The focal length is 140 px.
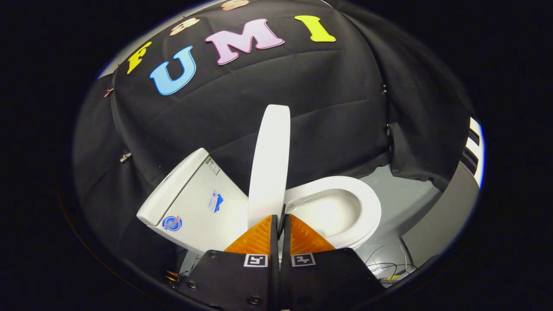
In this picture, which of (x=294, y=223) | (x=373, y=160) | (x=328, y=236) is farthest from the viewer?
(x=373, y=160)

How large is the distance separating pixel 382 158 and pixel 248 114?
4.231ft

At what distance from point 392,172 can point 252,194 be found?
1403mm

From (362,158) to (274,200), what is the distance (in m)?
1.104

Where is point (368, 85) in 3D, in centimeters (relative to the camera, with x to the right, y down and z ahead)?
(59.7, -56.0, 66.7)

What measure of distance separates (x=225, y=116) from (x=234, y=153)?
0.856 feet

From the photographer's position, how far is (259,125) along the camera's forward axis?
73.1 cm

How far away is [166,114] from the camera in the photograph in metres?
0.574

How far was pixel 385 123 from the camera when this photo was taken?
33.51 inches

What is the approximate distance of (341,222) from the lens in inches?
18.00

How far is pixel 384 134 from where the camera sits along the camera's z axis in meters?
0.905

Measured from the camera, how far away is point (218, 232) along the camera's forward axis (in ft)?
1.060

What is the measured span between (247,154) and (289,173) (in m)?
0.320

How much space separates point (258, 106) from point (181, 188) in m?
0.574

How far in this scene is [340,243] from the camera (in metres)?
0.297

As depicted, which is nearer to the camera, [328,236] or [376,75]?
[328,236]

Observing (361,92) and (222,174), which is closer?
(222,174)

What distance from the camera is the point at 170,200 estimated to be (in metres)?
0.226

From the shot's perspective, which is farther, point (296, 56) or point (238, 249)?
point (296, 56)

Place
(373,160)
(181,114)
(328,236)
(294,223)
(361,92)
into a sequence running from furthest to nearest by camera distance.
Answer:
(373,160) → (361,92) → (181,114) → (328,236) → (294,223)

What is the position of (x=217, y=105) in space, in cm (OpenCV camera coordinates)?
(-32.7, -31.4, 62.8)

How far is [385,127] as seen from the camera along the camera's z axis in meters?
0.873

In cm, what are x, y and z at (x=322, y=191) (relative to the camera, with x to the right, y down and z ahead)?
(16.6, 15.1, 51.4)
